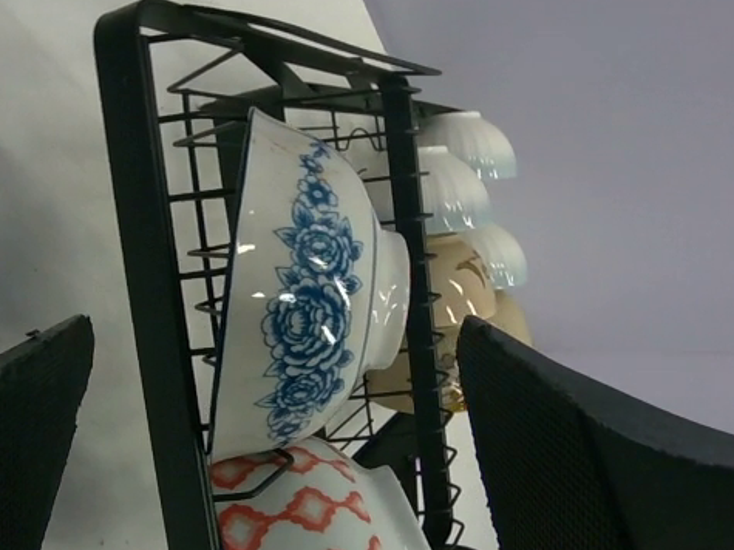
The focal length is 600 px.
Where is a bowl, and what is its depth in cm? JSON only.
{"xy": [316, 275], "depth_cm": 16.1}
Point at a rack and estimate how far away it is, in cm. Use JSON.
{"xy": [158, 244], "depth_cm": 17.1}
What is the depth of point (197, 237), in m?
0.366
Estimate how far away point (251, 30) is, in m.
0.196
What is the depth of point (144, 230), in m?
0.173
